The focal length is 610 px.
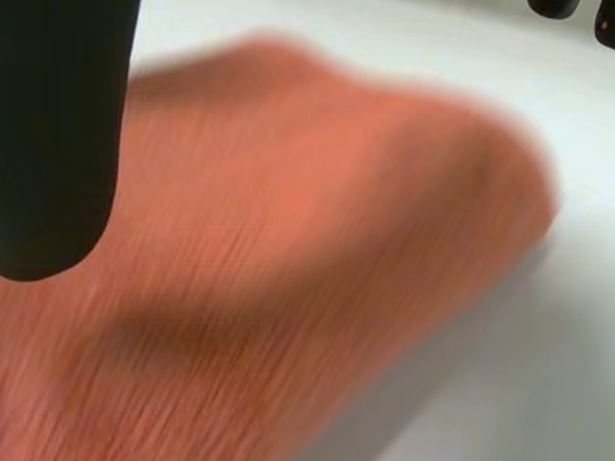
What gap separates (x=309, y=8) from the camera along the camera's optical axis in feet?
2.188

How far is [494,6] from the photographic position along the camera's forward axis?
654mm

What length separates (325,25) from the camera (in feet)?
1.988

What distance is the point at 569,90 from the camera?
1.525 ft

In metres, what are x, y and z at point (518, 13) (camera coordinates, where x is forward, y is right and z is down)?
(0.634, 0.232, -0.239)

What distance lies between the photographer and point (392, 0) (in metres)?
0.711

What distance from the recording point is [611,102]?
44.3 centimetres

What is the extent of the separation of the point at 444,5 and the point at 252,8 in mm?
228

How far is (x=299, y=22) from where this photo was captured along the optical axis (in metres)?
0.612

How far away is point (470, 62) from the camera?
20.65 inches

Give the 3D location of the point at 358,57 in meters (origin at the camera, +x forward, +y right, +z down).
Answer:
(0.524, 0.045, -0.152)

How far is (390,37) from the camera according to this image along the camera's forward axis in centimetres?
57.8

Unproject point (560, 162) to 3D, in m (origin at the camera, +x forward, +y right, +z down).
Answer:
(0.363, 0.157, -0.042)
